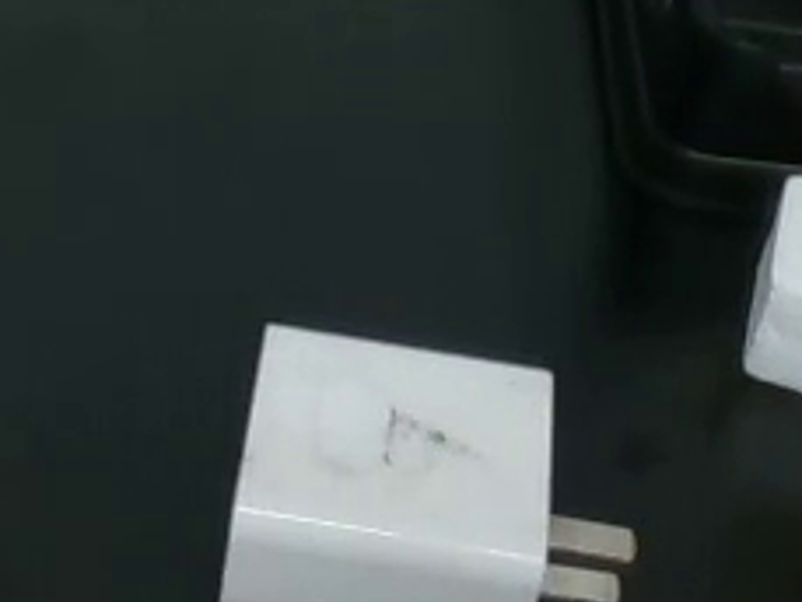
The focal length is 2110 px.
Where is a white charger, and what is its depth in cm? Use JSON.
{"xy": [390, 484], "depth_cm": 35.9}
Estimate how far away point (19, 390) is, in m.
0.406
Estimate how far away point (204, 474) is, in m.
0.395
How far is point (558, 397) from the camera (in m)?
0.423
